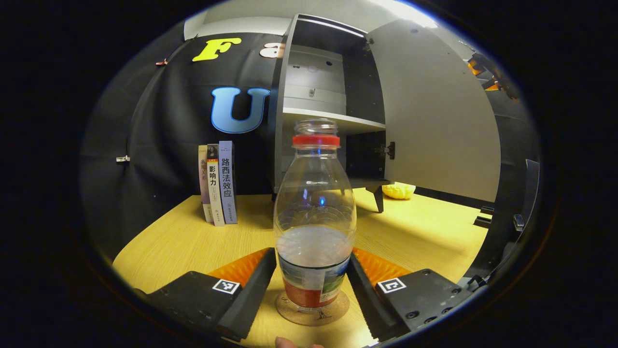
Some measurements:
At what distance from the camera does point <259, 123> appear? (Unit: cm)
71.2 cm.

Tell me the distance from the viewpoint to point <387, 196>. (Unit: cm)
69.7 cm.

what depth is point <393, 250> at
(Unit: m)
0.274 m.

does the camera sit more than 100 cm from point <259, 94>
No.

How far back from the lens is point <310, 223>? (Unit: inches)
3.7 in.

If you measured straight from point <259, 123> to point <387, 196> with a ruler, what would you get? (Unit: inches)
30.3 in.

